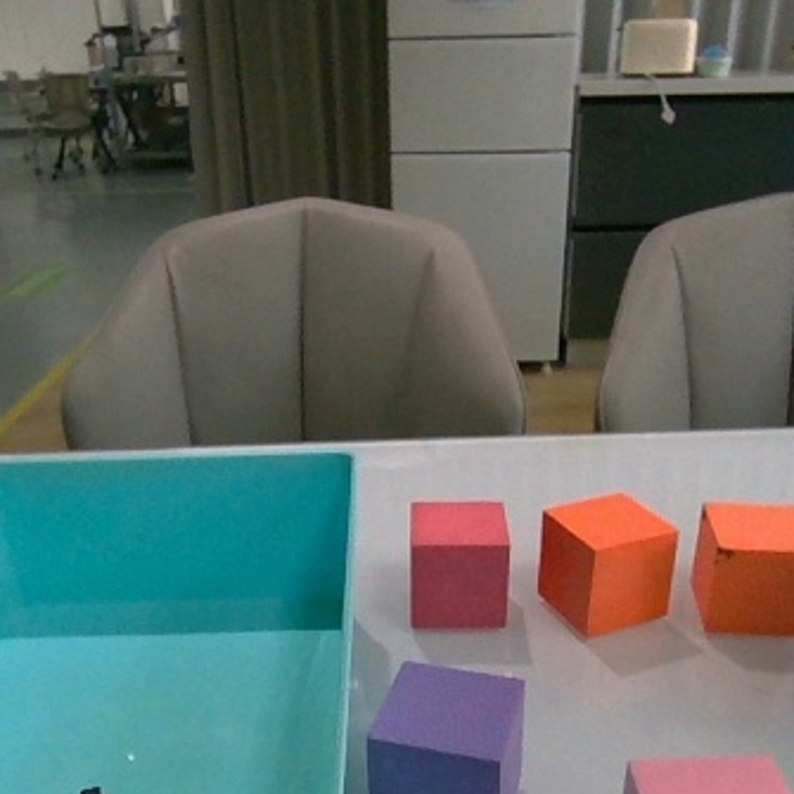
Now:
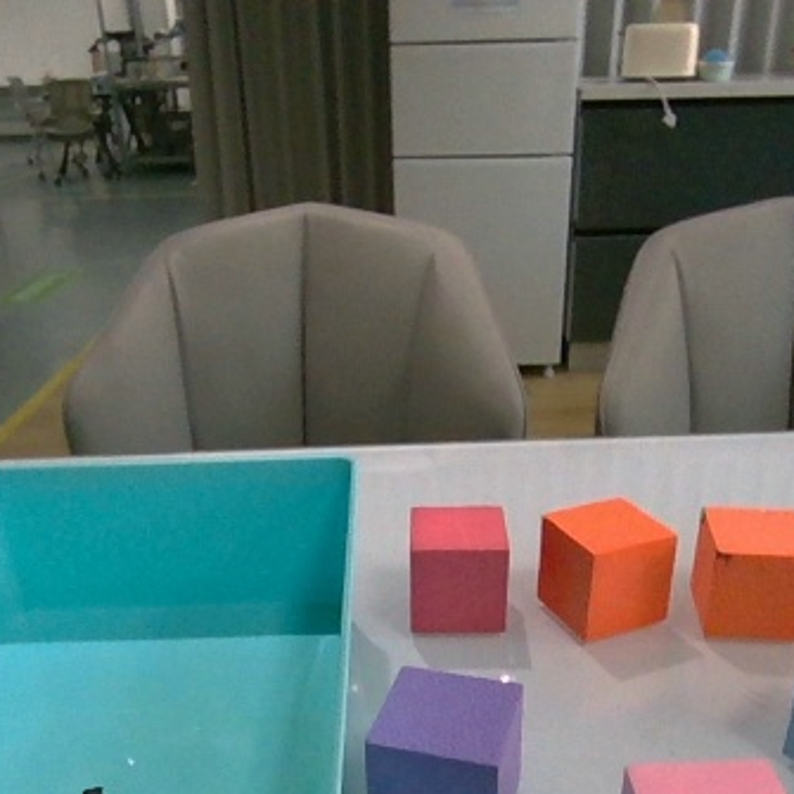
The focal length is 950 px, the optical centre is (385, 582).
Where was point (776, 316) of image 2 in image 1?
[775, 312]
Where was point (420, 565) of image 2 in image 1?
[421, 560]
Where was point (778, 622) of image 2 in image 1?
[779, 618]
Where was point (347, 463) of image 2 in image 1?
[347, 458]
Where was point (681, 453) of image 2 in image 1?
[681, 449]
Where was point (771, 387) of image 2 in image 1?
[771, 383]
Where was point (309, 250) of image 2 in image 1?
[307, 245]
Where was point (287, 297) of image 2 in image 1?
[286, 292]
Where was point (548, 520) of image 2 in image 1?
[549, 515]
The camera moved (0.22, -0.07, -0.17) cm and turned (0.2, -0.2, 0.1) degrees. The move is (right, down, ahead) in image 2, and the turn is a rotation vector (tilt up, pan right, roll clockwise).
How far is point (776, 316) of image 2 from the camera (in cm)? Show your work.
Match in image 1: (775, 312)
Lens distortion: small
Without the rotation = (775, 312) rotated by (-0.2, 0.2, -0.1) degrees = (778, 315)
Disparity in x = 778 - 776 = 2 px, too small to triangulate
Depth by eye ≈ 99.8 cm
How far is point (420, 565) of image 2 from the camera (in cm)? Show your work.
Match in image 1: (421, 560)
Lens distortion: small
Without the rotation = (421, 560) rotated by (-0.2, 0.2, -0.1) degrees = (424, 563)
Disparity in x = 424 - 420 = 4 px, too small to triangulate
Depth by eye ≈ 56.1 cm
